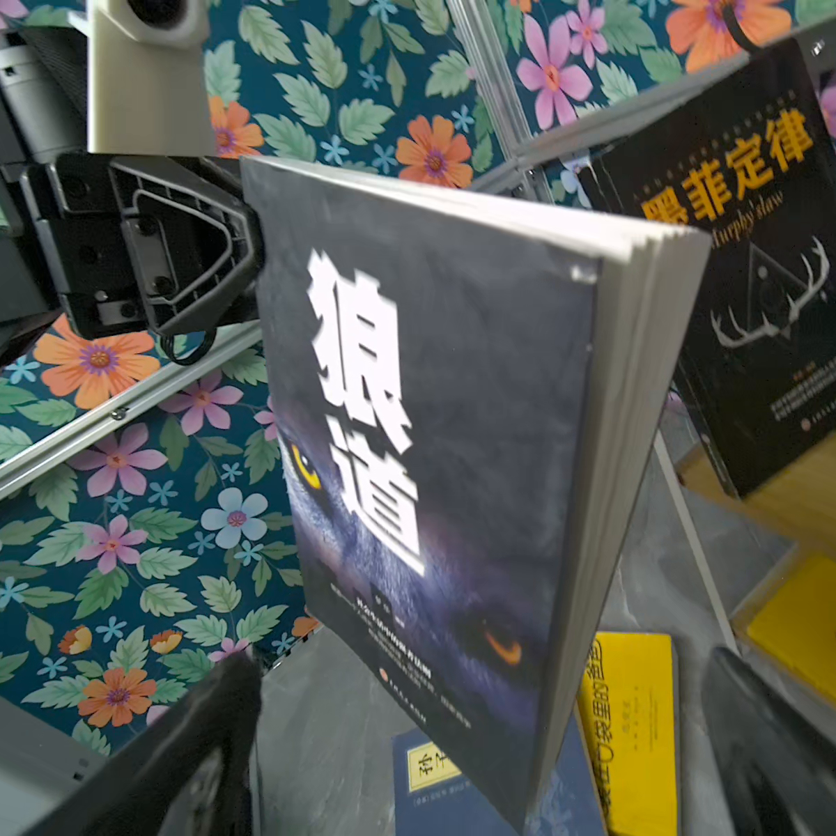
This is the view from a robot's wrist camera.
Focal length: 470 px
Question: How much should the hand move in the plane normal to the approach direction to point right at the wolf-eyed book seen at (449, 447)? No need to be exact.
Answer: left 5 mm / up 22 mm

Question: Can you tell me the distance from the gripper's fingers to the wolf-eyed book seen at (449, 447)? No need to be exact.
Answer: 50 mm

